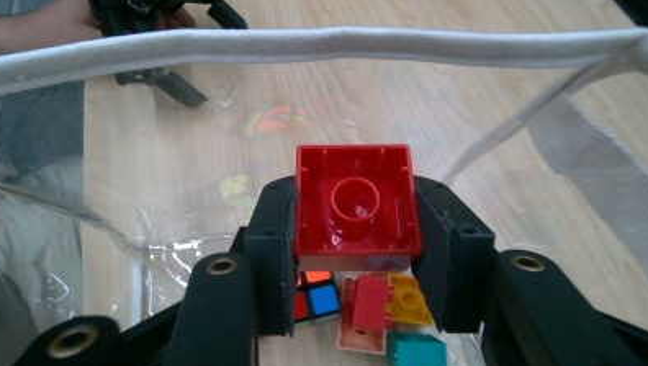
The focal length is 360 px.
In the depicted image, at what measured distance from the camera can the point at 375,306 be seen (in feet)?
0.698

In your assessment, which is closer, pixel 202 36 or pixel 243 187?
pixel 202 36

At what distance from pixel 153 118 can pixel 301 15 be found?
0.194 m

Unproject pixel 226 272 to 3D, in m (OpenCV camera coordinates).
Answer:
(-0.019, 0.017, 0.068)

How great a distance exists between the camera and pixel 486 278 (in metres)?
0.075

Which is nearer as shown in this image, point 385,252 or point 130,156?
point 385,252

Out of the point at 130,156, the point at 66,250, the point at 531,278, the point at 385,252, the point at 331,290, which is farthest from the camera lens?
the point at 130,156

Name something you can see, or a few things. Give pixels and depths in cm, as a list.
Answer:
- red building block [352,198]: 10.7 cm
- small red brick [370,301]: 21.4 cm

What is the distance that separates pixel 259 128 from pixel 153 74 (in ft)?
0.318

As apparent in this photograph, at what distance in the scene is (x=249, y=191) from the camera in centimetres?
29.9

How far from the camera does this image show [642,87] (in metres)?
0.364

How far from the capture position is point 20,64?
3.55 inches

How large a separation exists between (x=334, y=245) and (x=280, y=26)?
0.343 metres

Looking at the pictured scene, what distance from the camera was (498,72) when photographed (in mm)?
365

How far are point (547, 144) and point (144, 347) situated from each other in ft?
0.503

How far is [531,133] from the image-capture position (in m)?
0.149

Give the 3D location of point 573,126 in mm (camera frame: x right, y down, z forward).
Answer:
(93, -21, 133)

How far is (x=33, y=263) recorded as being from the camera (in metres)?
0.270
